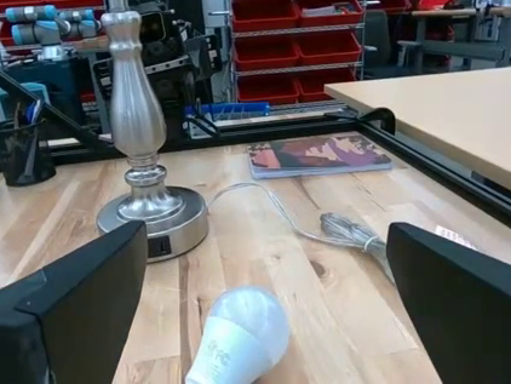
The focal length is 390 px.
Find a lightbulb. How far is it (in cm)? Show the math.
Position in the image: (245, 340)
Endpoints: (203, 328), (281, 356)
Span in pixels = √((281 - 203)² + (356 - 328)²) = 83 px
Real span ≈ 5.5 cm
Depth = focal length × real span / span in pixels = 390 × 5.5 / 83 = 25.8 cm
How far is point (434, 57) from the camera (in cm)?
373.0
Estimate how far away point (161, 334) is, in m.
0.319
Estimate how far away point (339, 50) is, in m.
3.427
